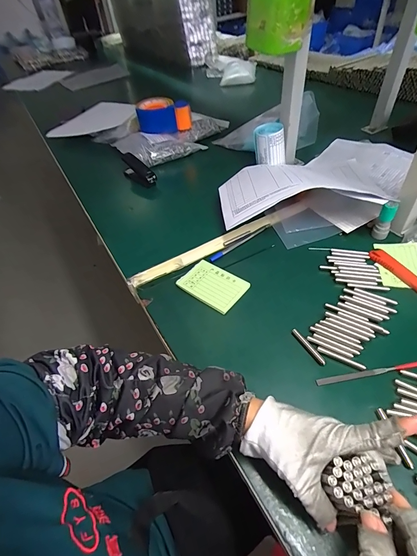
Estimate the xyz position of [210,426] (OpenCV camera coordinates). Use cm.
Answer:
(0.2, 14.3, 29.3)

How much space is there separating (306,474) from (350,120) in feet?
3.791

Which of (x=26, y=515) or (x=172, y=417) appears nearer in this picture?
(x=26, y=515)

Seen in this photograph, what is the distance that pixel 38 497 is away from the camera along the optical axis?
219 mm

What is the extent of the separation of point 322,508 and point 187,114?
33.48 inches

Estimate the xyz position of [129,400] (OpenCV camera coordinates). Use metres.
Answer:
(-0.077, 0.120, 0.299)

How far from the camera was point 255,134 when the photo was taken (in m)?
0.664

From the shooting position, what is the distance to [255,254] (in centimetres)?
53.7

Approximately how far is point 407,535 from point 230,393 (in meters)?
0.163

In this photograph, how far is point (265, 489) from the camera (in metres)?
0.296

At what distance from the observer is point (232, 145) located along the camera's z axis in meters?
0.859

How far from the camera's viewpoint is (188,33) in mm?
1536

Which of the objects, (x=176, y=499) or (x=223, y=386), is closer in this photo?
(x=223, y=386)

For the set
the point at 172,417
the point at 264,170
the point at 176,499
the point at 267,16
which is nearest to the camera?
the point at 172,417

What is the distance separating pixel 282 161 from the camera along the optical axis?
68.2cm

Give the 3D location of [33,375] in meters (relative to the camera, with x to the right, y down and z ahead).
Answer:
(-0.153, 0.086, 0.271)

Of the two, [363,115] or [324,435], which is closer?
[324,435]

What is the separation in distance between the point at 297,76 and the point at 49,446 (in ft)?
2.279

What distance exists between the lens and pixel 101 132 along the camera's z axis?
0.928 metres

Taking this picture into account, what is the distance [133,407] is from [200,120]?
2.699ft

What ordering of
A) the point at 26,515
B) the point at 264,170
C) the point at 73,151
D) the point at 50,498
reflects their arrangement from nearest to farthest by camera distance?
1. the point at 26,515
2. the point at 50,498
3. the point at 264,170
4. the point at 73,151

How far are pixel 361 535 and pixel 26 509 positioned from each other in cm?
24.1

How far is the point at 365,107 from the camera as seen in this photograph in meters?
1.049
